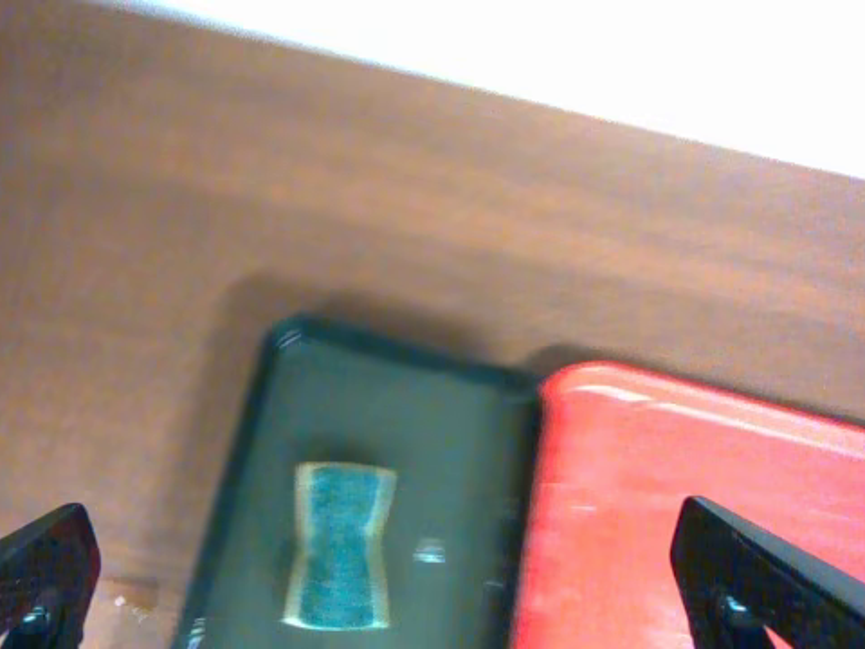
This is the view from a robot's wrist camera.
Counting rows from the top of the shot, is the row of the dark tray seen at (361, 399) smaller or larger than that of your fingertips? smaller
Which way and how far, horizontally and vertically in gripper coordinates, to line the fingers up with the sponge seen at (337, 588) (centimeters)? 3.0 centimeters to the left; 21.1 centimeters down
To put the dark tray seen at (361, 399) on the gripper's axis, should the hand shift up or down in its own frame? down
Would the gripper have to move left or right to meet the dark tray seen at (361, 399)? left
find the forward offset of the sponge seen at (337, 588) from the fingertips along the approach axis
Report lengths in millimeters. about 164 millimeters
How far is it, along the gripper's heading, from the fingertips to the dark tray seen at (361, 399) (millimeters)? about 262 millimeters
